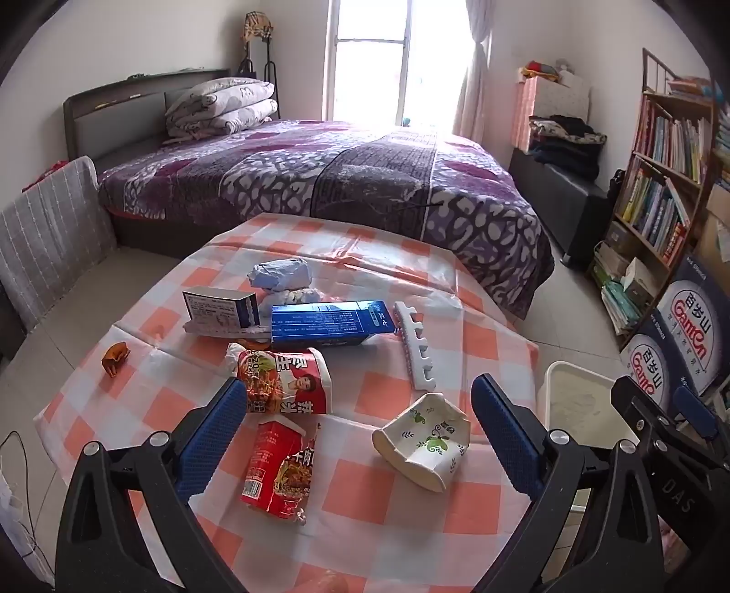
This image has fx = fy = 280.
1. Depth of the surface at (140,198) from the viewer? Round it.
It's about 75 centimeters away.
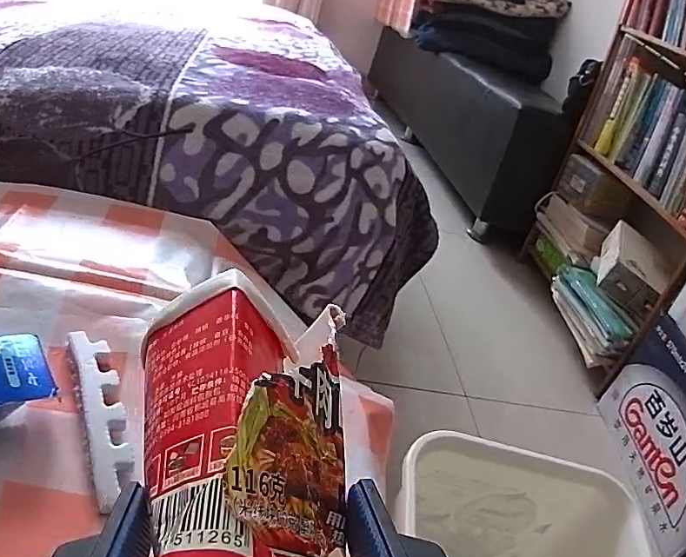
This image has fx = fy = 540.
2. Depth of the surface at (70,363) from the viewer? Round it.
It's about 32 centimeters away.
